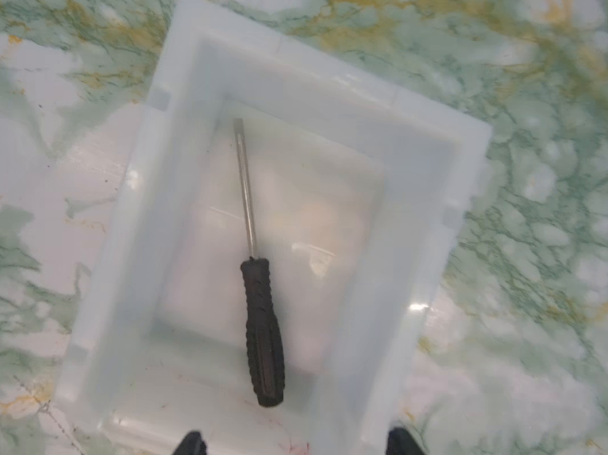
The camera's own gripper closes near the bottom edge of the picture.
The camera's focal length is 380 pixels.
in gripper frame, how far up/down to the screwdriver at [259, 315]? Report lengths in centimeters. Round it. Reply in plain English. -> In gripper coordinates, the vertical correction needed to align with the screwdriver at [259, 315] is 4 cm down.
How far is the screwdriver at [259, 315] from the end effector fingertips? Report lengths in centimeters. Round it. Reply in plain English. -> Distance from the claw tips to the screwdriver at [259, 315] is estimated at 11 cm.
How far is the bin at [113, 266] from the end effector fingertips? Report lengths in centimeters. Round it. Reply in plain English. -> Distance from the claw tips to the bin at [113, 266] is estimated at 8 cm.
